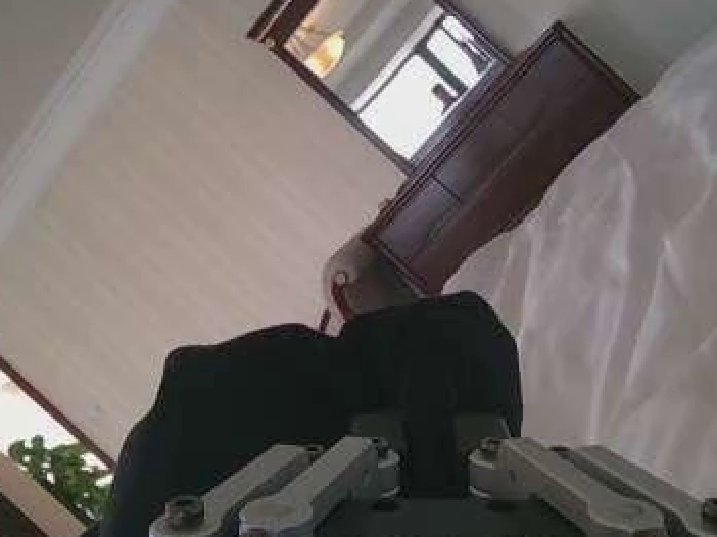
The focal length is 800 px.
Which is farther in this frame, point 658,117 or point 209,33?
point 209,33

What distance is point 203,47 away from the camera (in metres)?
3.736

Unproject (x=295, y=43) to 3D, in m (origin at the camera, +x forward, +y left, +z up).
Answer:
(3.602, 0.283, 1.017)

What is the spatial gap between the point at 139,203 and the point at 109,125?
15.95 inches

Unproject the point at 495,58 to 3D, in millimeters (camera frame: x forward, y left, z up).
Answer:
(3417, -593, 910)

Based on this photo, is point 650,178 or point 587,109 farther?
point 587,109

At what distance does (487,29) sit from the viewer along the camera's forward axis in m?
3.421

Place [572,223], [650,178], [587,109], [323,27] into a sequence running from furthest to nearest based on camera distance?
[323,27] > [587,109] > [572,223] > [650,178]

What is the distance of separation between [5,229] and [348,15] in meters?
2.118

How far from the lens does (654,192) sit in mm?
883

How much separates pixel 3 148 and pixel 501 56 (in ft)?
7.815

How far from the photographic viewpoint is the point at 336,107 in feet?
11.824

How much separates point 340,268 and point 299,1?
4.188 feet

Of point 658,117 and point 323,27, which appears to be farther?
point 323,27

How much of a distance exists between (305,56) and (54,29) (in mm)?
1080

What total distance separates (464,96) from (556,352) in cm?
288.7

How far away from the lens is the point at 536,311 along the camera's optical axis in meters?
0.913

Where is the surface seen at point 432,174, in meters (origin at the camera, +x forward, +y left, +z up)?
(3.186, -0.296, 0.376)

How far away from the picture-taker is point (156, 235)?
4.034 metres

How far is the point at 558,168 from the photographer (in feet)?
10.017

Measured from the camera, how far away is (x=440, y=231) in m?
3.238

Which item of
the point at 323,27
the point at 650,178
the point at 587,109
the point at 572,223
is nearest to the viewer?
the point at 650,178

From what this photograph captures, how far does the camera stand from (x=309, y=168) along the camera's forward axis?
376.6 centimetres
